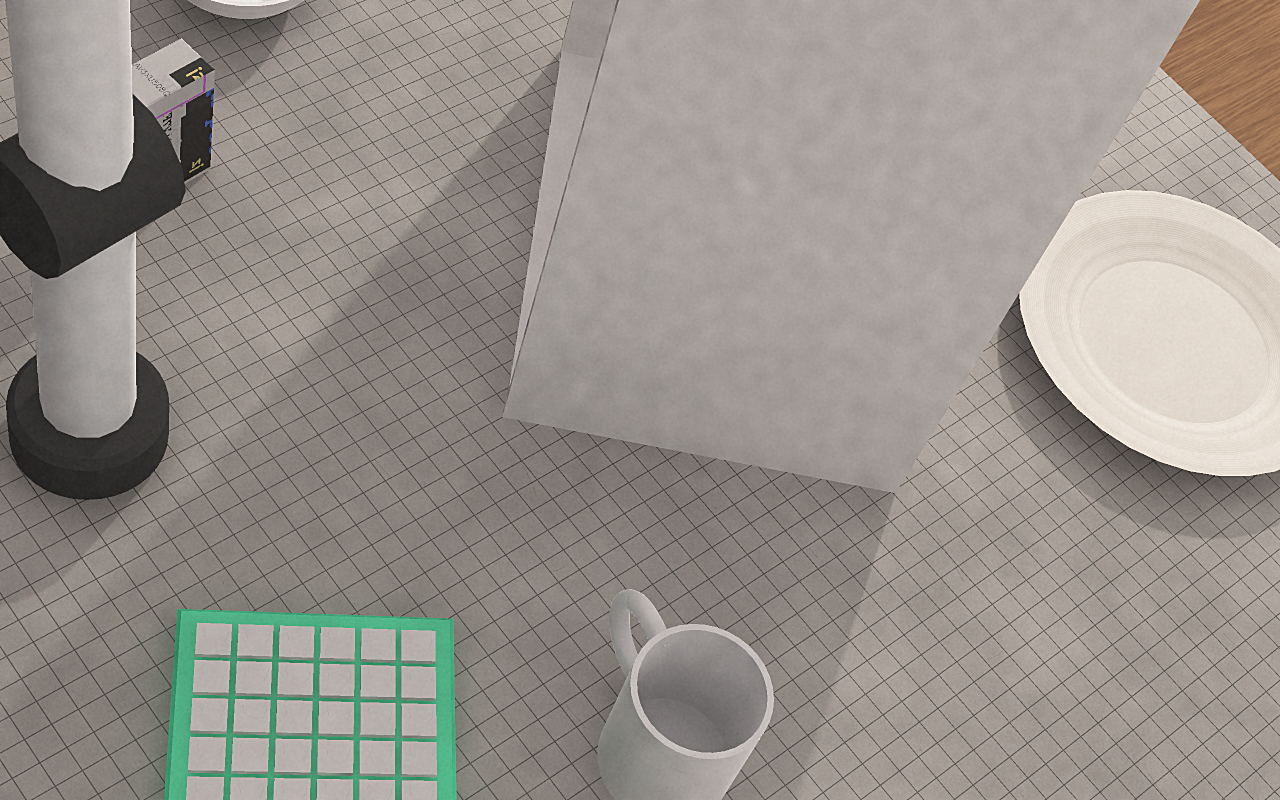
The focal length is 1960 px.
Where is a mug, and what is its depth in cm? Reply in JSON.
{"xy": [684, 704], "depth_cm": 95.5}
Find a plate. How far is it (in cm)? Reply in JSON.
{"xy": [1164, 329], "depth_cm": 115.6}
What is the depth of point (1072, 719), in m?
1.001
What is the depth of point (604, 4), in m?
1.138
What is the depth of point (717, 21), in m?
0.784
